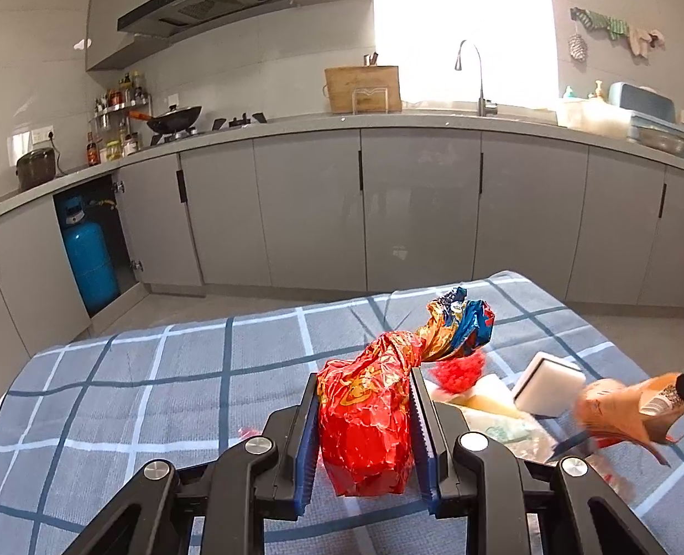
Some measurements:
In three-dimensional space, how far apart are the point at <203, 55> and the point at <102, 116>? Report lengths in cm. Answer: I'd say 77.3 centimeters.
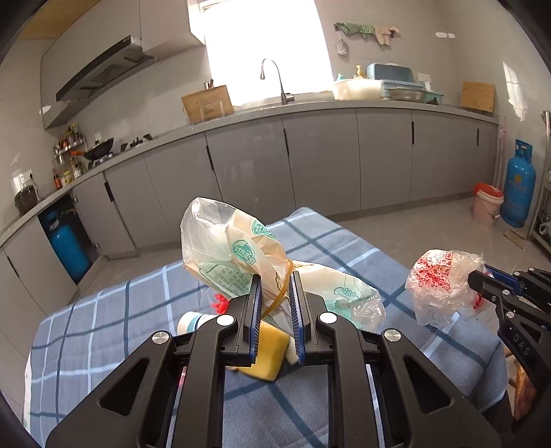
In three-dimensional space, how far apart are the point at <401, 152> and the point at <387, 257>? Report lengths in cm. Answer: I'd say 110.2 centimeters.
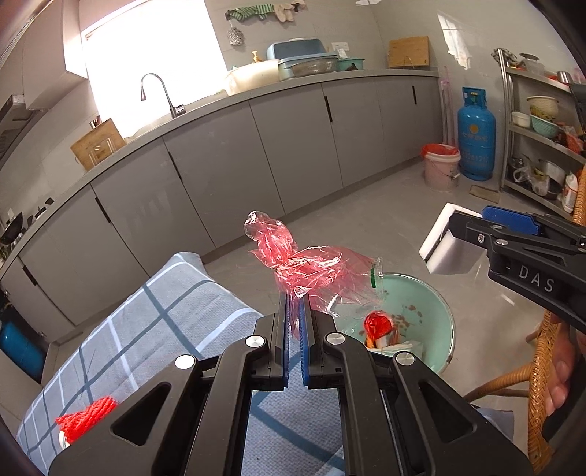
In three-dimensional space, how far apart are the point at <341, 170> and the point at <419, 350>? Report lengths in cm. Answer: I'd say 113.4 centimeters.
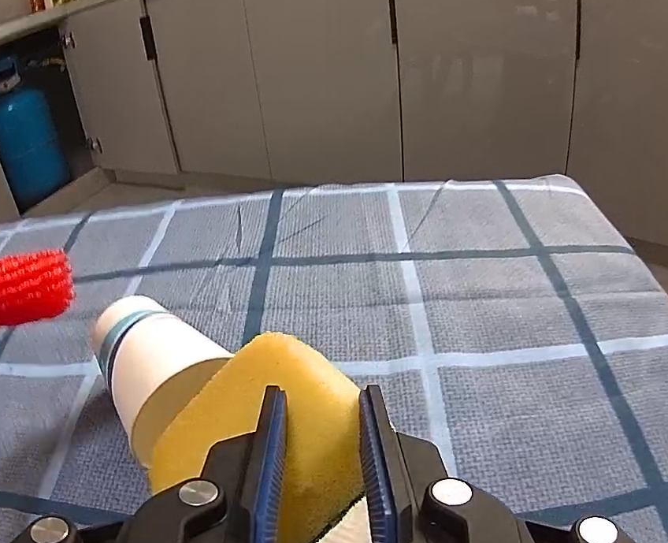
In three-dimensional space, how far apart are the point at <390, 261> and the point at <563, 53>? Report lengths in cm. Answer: I'd say 86.7 centimeters.
